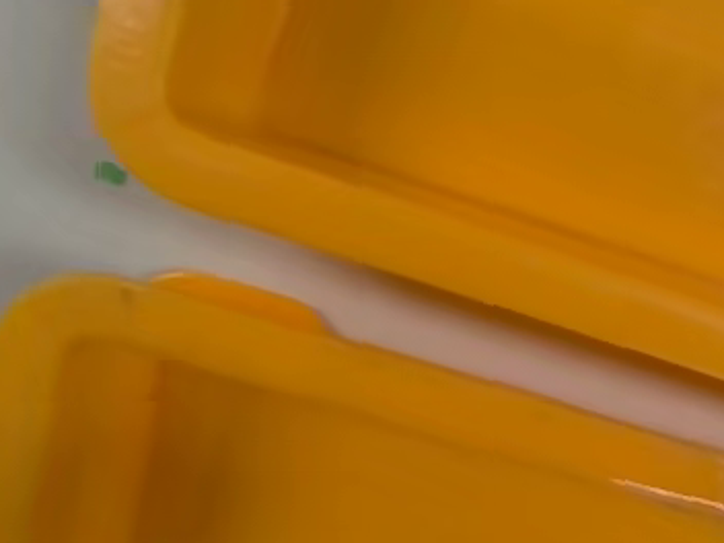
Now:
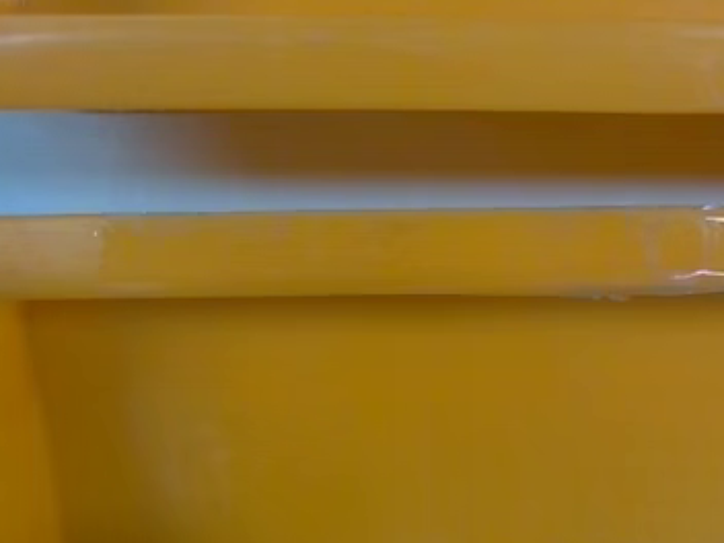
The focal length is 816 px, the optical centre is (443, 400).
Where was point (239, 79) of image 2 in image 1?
[464, 271]
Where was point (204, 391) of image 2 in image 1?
[297, 451]
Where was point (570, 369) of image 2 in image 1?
[605, 525]
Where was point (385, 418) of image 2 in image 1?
[440, 518]
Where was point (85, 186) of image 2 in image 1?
[259, 256]
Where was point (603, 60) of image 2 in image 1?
out of view
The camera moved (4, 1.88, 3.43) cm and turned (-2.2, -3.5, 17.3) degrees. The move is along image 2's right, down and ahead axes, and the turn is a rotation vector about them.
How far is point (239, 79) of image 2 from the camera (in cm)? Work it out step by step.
In image 1: (464, 271)
Lens distortion: small
Corrected for the turn = (464, 271) rotated by (2.2, 3.5, -17.3) degrees = (469, 231)
Parallax in x = 469 − 239 = 230 px
Pixels from centre = 469 − 443 = 26 px
Depth = (focal length × move right − pixels from centre × move ahead) / parallax = (816 × 4 − 26 × 3.43) / 230 = (3264 − 89.18) / 230 = 3174.82 / 230 = 13.8 cm
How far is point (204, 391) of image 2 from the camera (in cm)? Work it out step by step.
In image 1: (297, 451)
Lens distortion: small
Corrected for the turn = (297, 451) rotated by (2.2, 3.5, -17.3) degrees = (364, 453)
Parallax in x = 364 − 204 = 160 px
Pixels from centre = 364 − 443 = -79 px
Depth = (focal length × move right − pixels from centre × move ahead) / parallax = (816 × 4 − (-79) × 3.43) / 160 = (3264 − (-270.97)) / 160 = 3534.97 / 160 = 22.1 cm
